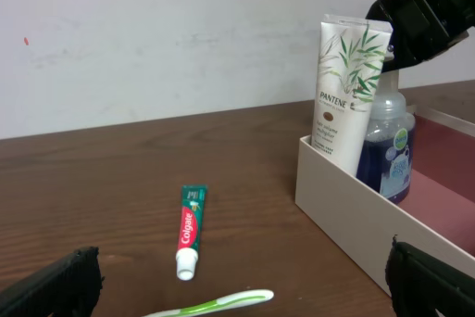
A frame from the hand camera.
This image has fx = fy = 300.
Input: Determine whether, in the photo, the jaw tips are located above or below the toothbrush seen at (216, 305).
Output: above
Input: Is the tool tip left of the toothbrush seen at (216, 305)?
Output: no
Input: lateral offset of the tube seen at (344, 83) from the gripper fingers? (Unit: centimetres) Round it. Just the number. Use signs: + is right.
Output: 10
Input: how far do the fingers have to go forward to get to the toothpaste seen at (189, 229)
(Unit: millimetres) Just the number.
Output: 177
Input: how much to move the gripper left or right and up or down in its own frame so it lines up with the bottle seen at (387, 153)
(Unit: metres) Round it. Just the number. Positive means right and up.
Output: [0.15, -0.06]
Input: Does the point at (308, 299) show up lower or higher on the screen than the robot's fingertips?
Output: lower
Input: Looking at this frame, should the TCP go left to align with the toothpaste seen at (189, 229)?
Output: yes
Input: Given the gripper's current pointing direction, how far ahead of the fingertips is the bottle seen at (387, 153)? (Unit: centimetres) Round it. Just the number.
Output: 20
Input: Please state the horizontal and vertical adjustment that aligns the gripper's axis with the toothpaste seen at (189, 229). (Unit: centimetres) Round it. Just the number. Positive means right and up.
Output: [-5, -14]
